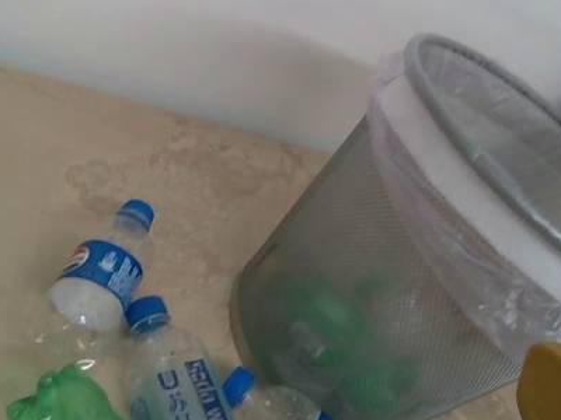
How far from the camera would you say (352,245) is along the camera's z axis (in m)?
0.401

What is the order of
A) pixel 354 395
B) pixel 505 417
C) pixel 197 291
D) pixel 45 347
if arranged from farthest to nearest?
pixel 505 417, pixel 197 291, pixel 354 395, pixel 45 347

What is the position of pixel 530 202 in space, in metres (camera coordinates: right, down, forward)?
(0.135, -0.005, 0.306)

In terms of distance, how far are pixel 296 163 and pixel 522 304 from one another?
0.469 meters

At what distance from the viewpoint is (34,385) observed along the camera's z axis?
37.2 centimetres

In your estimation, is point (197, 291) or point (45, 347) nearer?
point (45, 347)

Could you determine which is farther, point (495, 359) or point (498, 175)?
point (495, 359)

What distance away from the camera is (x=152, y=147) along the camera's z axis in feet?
1.993

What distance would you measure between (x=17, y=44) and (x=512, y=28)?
2.078ft

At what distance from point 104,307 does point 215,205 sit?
0.787 feet

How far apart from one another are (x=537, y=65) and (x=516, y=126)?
36.3 centimetres

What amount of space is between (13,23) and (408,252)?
46.8cm

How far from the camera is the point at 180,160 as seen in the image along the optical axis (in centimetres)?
62.1

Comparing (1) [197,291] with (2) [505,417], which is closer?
(1) [197,291]

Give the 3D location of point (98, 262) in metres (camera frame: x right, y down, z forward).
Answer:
(-0.135, 0.039, 0.399)

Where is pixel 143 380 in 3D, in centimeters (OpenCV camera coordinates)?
(-9.6, 11.9, 38.4)

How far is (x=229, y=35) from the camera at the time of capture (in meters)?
0.636

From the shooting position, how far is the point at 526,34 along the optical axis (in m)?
0.764

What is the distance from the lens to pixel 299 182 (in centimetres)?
73.6

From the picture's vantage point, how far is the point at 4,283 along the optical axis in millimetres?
404

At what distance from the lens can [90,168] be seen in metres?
0.531

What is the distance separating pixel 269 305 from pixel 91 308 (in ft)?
0.506

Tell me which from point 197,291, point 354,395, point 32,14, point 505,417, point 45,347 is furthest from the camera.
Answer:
point 505,417
